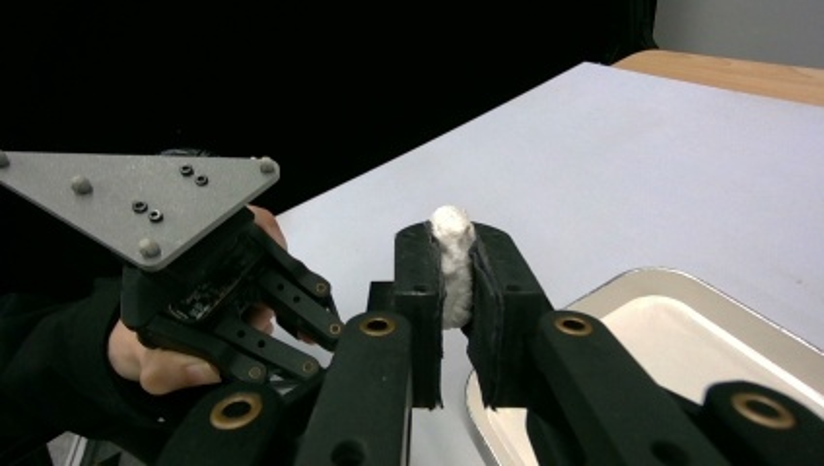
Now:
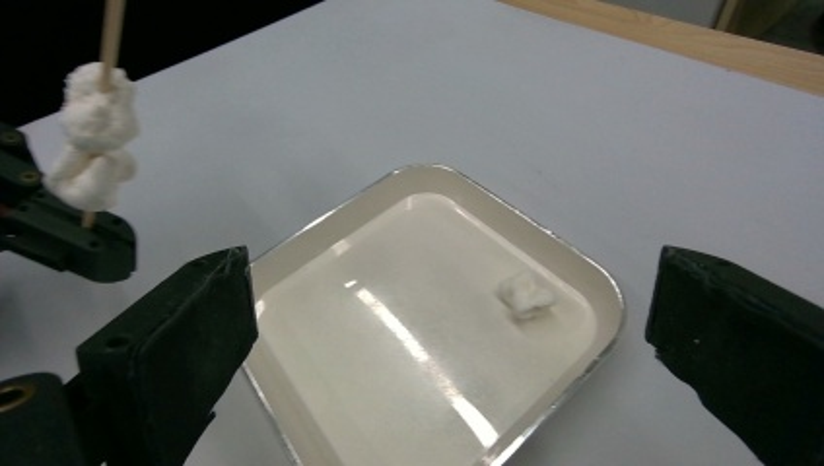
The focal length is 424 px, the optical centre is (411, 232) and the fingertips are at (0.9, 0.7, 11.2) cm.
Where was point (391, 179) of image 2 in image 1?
[622, 280]
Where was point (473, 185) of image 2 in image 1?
[718, 294]
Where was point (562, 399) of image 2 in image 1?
out of view
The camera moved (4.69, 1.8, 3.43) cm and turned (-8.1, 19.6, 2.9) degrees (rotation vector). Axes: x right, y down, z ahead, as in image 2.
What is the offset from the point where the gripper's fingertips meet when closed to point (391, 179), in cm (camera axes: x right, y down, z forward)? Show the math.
Same point in image 1: (622, 280)
Lens distortion: small
Corrected for the turn = (622, 280) rotated by (8.1, -19.6, -2.9) degrees = (462, 211)
Parallax in x = 462 - 391 = 71 px
Pixels from centre = 462 - 411 = 51 px
Depth = (focal length · move right - pixels from centre · move ahead) / parallax = (424 · 4.69 - 51 · 3.43) / 71 = (1988.56 - 174.93) / 71 = 1813.63 / 71 = 25.5 cm
Right of the camera = (x - centre x) · depth / focal length = (391 - 411) · 25.5 / 424 = -1.2 cm
Down from the camera = (y - centre y) · depth / focal length = (179 - 232) · 25.5 / 424 = -3.2 cm
From the fingertips = (right, down, depth) - fingertips = (-1.2, -3.2, 25.5) - (0.9, 0.7, 11.2) = (-2.1, -3.9, 14.3) cm
Would closing now pinch that exact spot? no
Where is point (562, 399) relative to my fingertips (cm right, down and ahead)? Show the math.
Same point in image 1: out of view, so can't triangulate
Estimated depth ≈ 15.5 cm
Right of the camera = (x - centre x) · depth / focal length = (562 - 411) · 15.5 / 424 = 5.5 cm
Down from the camera = (y - centre y) · depth / focal length = (399 - 232) · 15.5 / 424 = 6.1 cm
From the fingertips = (right, down, depth) - fingertips = (5.5, 6.1, 15.5) - (0.9, 0.7, 11.2) = (4.6, 5.4, 4.3) cm
Would closing now pinch that exact spot? no
